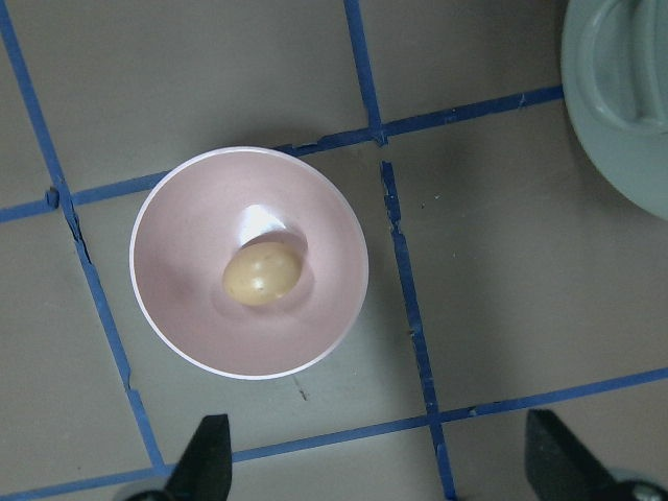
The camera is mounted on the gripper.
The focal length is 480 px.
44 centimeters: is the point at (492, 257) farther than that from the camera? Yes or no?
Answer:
No
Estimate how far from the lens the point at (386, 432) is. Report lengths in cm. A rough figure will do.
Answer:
37 centimeters
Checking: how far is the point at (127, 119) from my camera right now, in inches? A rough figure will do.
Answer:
13 inches
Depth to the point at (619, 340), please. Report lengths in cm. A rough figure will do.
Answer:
35 centimeters
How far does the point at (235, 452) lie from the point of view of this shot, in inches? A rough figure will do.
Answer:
15 inches
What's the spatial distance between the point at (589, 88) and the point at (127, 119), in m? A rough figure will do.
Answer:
0.29 meters
